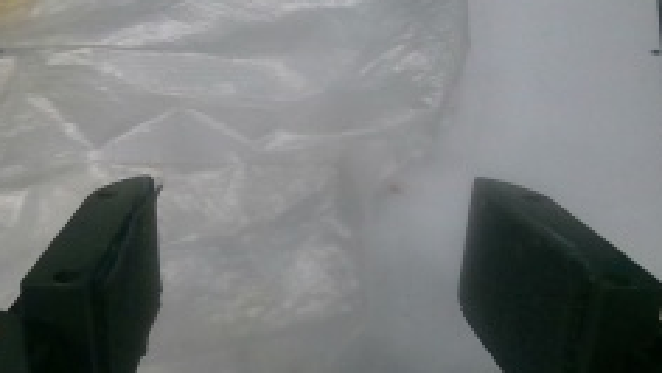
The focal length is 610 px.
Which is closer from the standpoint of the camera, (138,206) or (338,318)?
(138,206)

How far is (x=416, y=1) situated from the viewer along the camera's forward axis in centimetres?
16.9

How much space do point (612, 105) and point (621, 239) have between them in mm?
39

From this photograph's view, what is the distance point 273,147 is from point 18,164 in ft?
0.211

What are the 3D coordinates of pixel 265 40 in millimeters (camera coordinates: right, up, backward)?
(-18, 39, -163)

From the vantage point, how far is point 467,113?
0.156 m

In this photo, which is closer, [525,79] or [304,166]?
[304,166]

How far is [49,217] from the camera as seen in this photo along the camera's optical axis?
131 mm

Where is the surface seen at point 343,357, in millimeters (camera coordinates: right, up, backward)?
(2, -34, -120)

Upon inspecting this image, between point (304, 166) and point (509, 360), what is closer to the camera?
point (509, 360)

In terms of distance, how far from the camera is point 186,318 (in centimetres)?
10.7

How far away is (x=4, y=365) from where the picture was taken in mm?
57

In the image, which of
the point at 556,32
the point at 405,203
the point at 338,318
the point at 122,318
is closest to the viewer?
the point at 122,318

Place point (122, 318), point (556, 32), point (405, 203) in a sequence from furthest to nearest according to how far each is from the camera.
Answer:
1. point (556, 32)
2. point (405, 203)
3. point (122, 318)

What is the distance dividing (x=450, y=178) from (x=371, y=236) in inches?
0.99

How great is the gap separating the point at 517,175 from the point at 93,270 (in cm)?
10.4

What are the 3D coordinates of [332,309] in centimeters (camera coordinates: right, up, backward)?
(0.0, -2.5, -12.3)

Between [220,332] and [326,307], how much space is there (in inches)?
0.95

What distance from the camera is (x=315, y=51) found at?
0.160 meters

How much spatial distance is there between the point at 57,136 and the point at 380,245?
86 mm

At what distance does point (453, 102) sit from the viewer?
0.518ft

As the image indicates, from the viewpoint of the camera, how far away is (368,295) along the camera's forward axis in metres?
0.129

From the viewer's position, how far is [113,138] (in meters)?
0.148
